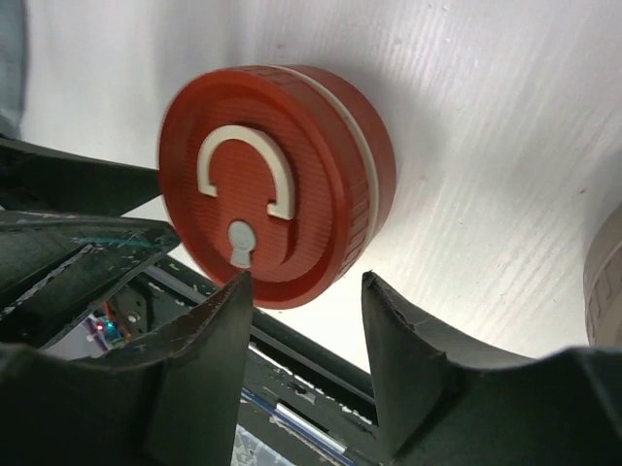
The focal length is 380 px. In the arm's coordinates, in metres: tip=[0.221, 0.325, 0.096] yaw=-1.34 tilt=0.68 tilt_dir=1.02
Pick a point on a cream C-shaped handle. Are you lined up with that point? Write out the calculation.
Cream C-shaped handle: pixel (284, 208)
Going straight down, the gripper lands at: (325, 260)
Error right in the picture ≈ -0.021 m
Error up in the picture ≈ 0.019 m
Picture right, in the arm's axes = (cos(yaw), sin(yaw)) = (cos(-1.34), sin(-1.34)) = (0.229, -0.973)
Picture up, in the arm's axes = (-sin(yaw), cos(yaw)) = (0.973, 0.229)
Move = error right × picture right + error up × picture up = -0.021 × (0.229, -0.973) + 0.019 × (0.973, 0.229) = (0.014, 0.025) m
Goal = tip + move = (0.221, 0.325) + (0.014, 0.025) = (0.235, 0.350) m
Length of the move = √(0.014² + 0.025²) = 0.029 m
Lined up (within 0.02 m)? 0.029 ≥ 0.02, so no
